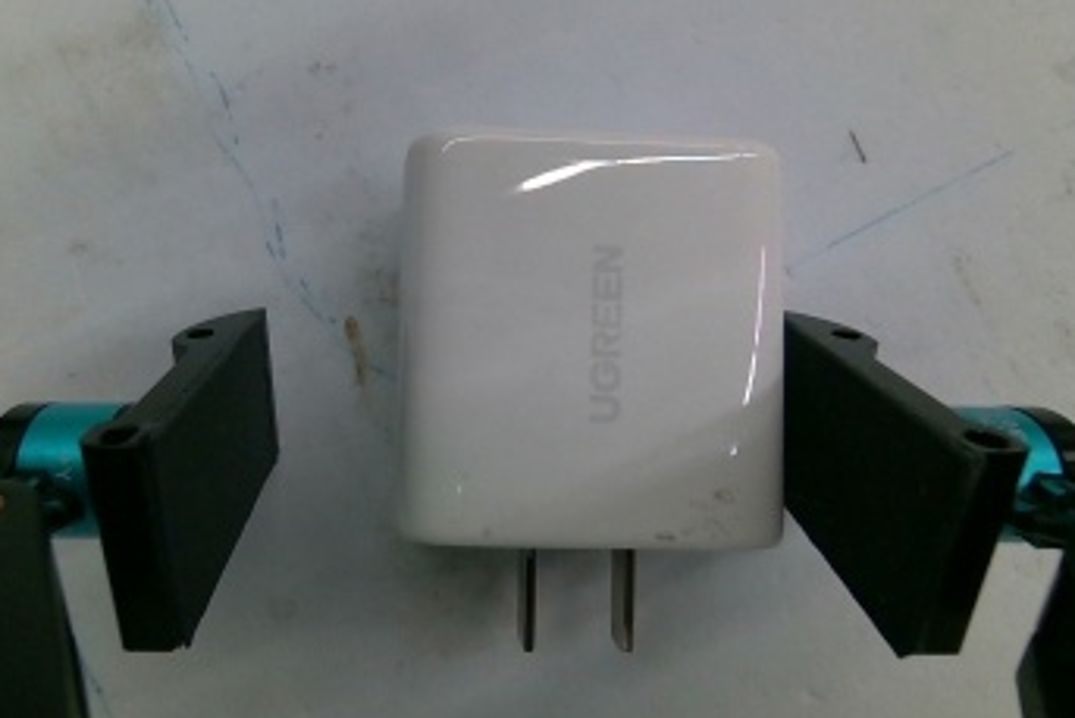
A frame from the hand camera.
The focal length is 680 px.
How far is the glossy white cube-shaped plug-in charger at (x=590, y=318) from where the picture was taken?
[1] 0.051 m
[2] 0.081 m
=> [2] 0.081 m
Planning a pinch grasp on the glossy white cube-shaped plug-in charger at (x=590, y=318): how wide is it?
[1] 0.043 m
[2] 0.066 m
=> [1] 0.043 m
